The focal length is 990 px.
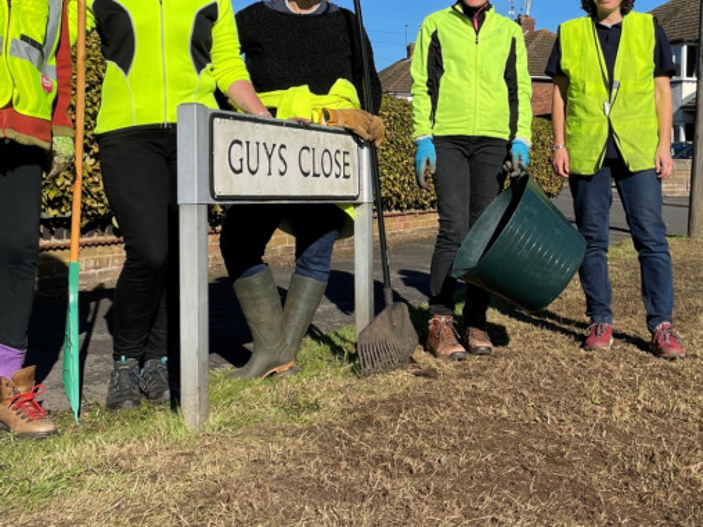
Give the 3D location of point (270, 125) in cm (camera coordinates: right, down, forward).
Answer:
(-30, -52, 377)

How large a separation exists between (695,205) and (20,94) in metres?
9.34

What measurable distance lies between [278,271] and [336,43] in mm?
4126

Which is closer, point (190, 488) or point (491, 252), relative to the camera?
point (190, 488)

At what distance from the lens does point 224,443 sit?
3311 mm

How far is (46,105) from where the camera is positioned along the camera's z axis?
139 inches

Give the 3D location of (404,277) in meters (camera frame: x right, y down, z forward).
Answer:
(0.44, 0.11, 8.17)

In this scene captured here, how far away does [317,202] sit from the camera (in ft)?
13.7

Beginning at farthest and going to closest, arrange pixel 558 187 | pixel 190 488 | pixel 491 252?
1. pixel 558 187
2. pixel 491 252
3. pixel 190 488

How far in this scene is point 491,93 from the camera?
460 centimetres

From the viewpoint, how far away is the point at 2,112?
3350 millimetres

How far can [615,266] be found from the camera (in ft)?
28.0

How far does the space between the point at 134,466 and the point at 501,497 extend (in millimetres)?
1085

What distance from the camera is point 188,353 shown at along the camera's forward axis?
11.5ft

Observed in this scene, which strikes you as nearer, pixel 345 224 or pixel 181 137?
pixel 181 137

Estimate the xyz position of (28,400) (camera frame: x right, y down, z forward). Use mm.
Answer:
(-1099, 460, 3654)

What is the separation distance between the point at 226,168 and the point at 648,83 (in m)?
2.33

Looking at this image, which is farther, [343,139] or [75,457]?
[343,139]

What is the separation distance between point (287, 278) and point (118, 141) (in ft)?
13.9

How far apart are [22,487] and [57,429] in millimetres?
752

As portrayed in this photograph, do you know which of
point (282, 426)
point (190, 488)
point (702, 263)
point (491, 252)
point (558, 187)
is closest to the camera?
point (190, 488)

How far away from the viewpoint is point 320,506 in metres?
2.75

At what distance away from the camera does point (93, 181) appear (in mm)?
7253
